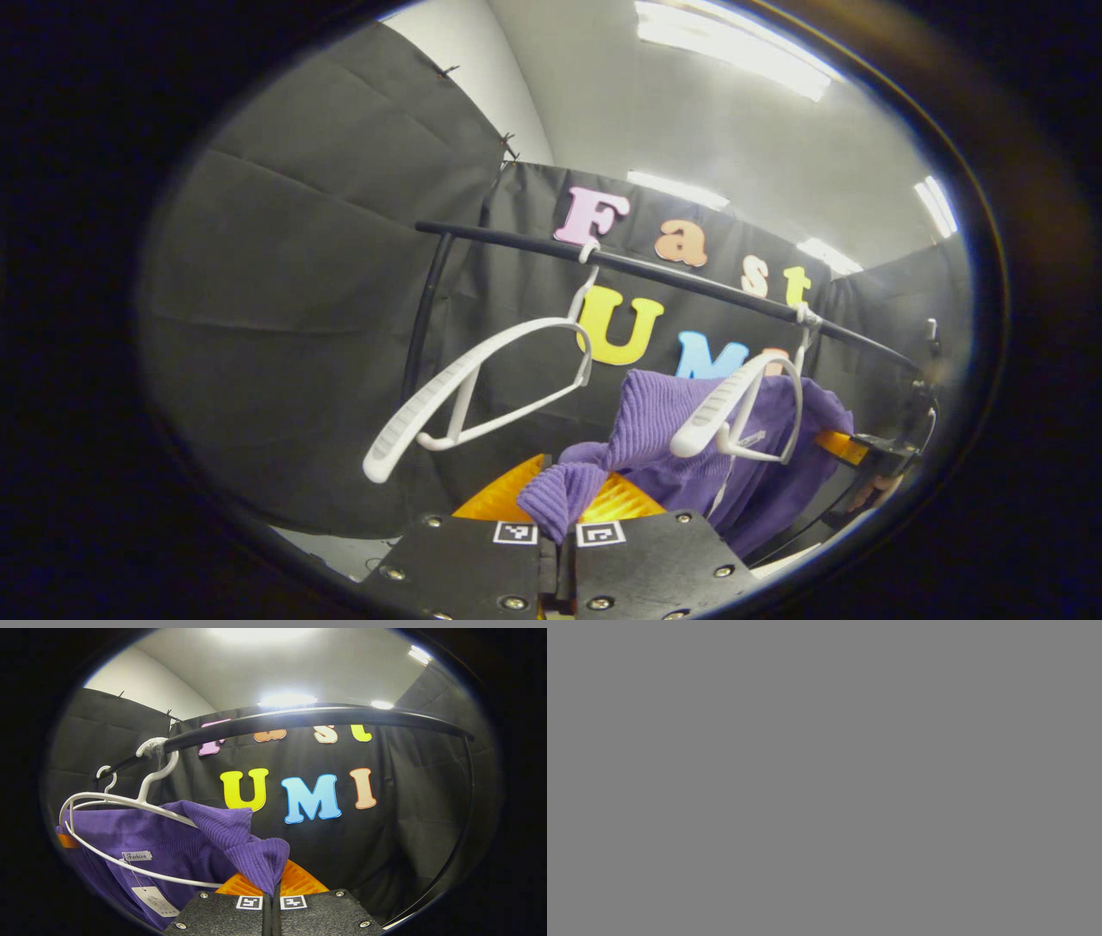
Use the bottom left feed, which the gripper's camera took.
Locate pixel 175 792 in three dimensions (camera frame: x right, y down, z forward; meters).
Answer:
(-0.710, 0.081, 0.935)

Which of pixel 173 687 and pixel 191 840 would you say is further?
pixel 173 687

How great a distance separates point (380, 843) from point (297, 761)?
95.5 centimetres

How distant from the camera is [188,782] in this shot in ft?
3.262

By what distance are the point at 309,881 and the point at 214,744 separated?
1.163 metres

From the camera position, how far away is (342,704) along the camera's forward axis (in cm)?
109.0

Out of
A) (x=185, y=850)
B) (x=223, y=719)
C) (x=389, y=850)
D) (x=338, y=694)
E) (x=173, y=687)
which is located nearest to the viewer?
(x=185, y=850)

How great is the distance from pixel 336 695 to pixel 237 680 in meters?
1.988

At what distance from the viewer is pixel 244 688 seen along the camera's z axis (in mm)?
2295

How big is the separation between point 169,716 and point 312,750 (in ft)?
4.682

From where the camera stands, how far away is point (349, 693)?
7.735 ft

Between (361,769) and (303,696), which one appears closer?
(361,769)

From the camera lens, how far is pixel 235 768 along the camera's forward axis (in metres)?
1.025

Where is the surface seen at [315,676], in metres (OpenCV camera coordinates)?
(0.735, -2.106, 1.967)

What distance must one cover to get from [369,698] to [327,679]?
1.206m

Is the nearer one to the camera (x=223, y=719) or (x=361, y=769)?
(x=361, y=769)

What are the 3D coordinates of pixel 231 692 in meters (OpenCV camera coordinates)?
(-0.789, -1.942, 2.348)

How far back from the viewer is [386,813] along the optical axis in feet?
2.838

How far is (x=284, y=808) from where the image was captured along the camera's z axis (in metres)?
0.933

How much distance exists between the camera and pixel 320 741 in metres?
1.027

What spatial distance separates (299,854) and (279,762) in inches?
27.86

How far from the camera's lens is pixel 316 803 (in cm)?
92.1

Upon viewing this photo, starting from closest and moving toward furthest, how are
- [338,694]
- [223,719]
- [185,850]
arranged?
[185,850] < [223,719] < [338,694]
